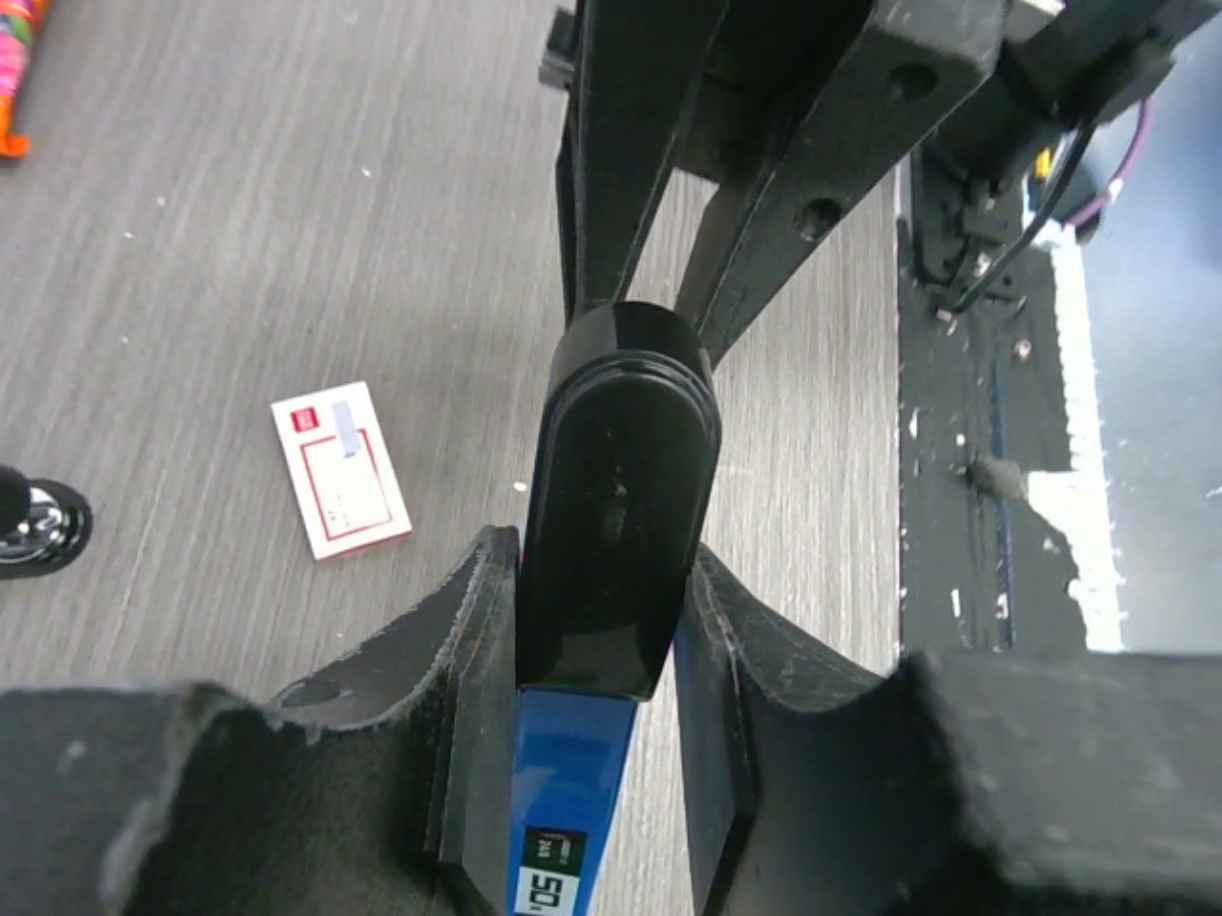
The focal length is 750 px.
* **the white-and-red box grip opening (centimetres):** 3.9
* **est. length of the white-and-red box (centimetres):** 6.9
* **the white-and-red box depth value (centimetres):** 30.4
